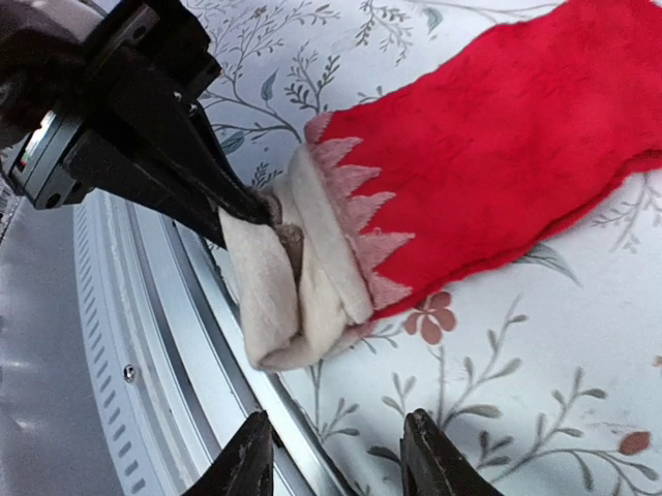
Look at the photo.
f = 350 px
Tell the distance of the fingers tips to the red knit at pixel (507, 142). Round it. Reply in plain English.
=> I estimate 4 inches.
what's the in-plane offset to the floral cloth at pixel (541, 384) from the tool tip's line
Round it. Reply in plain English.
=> 2 inches to the right and 1 inch up, then it's aligned.
